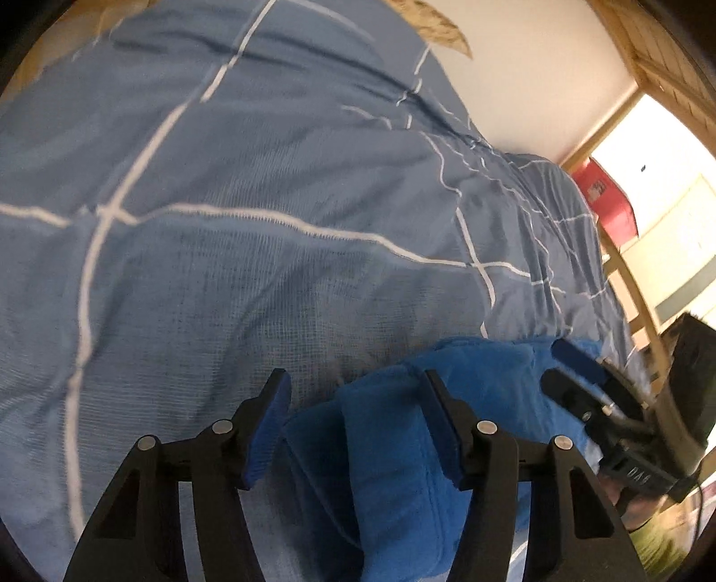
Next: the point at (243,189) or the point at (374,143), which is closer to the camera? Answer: point at (243,189)
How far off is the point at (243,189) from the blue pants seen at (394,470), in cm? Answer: 17.6
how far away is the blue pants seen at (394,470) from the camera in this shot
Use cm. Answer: 9.5
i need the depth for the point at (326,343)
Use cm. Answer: 15.4
